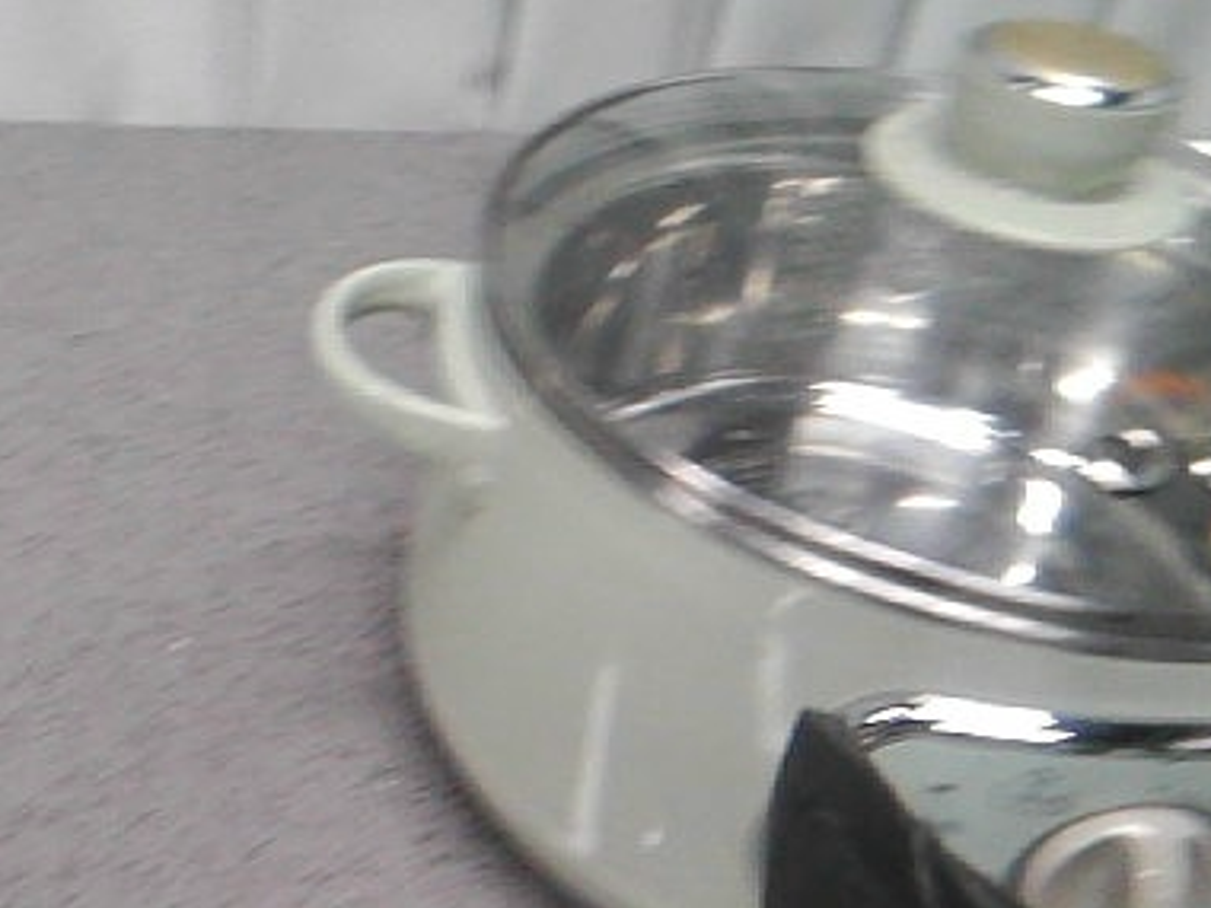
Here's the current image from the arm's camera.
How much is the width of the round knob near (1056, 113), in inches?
1.6 inches.

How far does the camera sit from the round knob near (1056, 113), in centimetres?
31.8 centimetres.

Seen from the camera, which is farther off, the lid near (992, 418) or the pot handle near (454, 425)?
The lid.

